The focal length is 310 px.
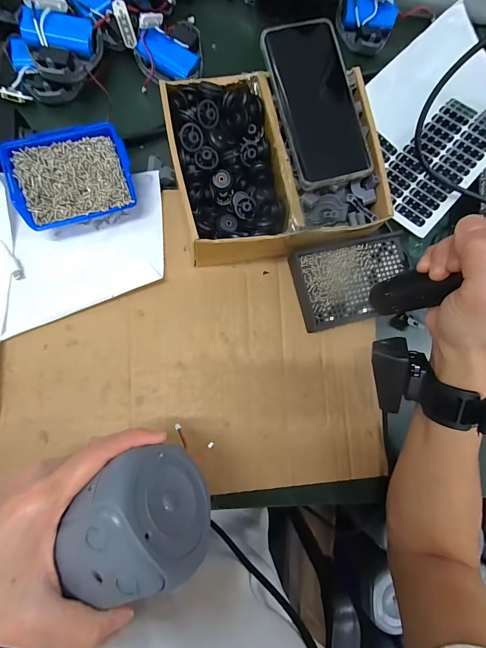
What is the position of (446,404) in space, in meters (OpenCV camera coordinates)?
(0.161, 0.063, 0.244)

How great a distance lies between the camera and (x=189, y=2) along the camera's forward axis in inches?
15.10

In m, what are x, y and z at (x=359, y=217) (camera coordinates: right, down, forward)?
(0.118, -0.108, 0.315)

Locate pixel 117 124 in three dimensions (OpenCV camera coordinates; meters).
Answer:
(-0.150, -0.239, 0.371)

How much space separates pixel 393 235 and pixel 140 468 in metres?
0.351

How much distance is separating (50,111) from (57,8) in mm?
93

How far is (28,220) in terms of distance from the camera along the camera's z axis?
290 mm

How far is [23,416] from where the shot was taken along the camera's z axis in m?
0.298

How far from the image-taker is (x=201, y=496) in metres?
0.217

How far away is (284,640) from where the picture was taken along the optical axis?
7.67 inches

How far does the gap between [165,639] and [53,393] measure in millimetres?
219

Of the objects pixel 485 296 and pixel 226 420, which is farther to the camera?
pixel 226 420

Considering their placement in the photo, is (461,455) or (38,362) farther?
(38,362)

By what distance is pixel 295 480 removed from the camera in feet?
1.063

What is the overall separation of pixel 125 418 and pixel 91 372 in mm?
57

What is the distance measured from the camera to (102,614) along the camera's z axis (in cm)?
18.1

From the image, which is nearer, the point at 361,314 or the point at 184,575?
the point at 184,575

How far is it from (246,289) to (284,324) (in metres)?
0.058

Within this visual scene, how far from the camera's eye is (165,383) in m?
0.321

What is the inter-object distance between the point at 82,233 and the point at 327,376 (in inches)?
12.09

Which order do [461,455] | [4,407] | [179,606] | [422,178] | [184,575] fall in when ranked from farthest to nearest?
[422,178]
[4,407]
[461,455]
[179,606]
[184,575]

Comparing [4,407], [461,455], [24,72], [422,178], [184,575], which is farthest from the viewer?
[422,178]

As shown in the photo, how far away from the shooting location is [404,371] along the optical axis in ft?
0.872
